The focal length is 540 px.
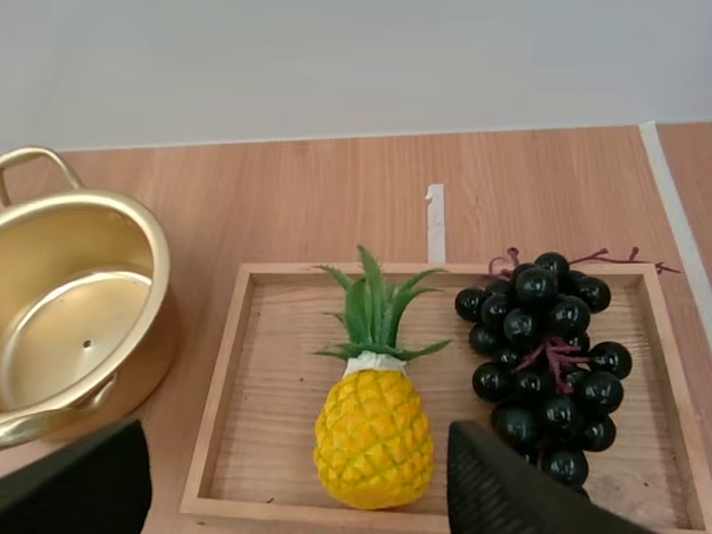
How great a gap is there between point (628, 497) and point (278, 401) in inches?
7.63

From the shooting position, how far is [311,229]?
1.317 feet

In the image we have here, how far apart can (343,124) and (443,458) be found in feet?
0.91

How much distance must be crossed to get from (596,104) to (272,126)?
0.25m

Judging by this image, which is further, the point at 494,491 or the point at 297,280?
the point at 297,280

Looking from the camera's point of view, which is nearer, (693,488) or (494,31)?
(693,488)

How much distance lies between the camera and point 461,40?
37.7 cm

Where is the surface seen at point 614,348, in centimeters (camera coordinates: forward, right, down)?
(26.5, 12.9, 4.1)

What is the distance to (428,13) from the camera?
36.4 centimetres

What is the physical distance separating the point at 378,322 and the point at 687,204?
246mm

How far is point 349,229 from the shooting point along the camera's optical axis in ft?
1.30

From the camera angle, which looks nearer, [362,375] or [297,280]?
[362,375]

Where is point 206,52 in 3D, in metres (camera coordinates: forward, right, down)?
(0.401, -0.109, -0.157)

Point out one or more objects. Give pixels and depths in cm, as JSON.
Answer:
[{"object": "pineapple", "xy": [375, 436], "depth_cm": 23.8}, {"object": "wooden tray", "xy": [274, 404], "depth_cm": 31.4}]

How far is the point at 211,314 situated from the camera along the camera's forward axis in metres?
0.37

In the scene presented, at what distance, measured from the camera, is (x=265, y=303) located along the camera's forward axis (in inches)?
14.06

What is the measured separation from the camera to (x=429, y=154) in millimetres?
430

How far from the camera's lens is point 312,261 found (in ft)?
1.26
